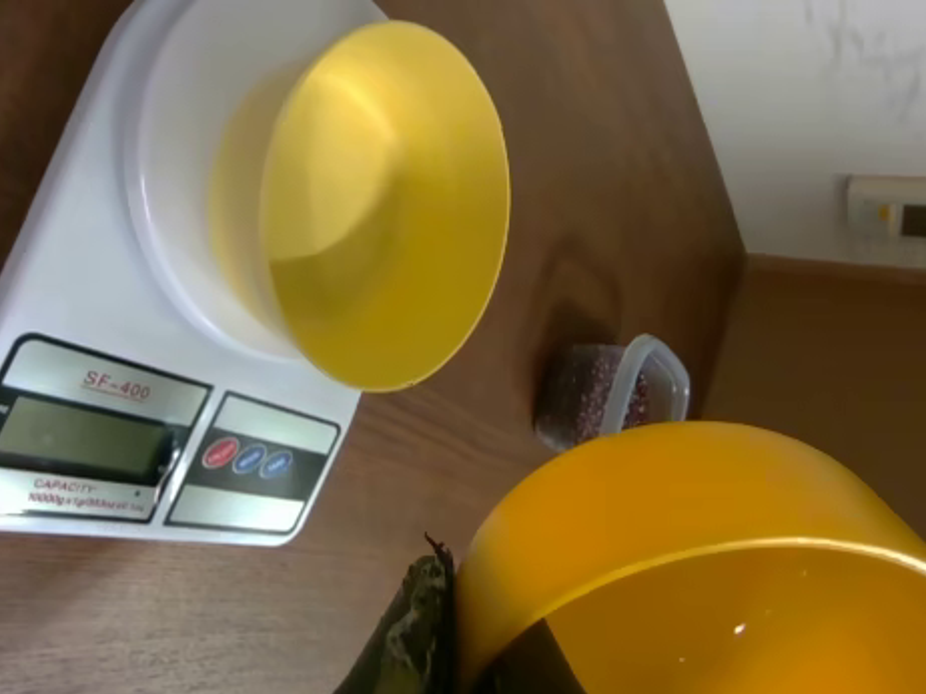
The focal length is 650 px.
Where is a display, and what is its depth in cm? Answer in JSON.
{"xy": [57, 432], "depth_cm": 20.4}
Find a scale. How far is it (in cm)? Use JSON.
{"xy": [141, 422], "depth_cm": 22.5}
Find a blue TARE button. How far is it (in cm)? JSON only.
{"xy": [251, 454], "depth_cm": 26.7}
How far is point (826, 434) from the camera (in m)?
0.882
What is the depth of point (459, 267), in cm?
27.0
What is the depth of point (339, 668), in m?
0.374
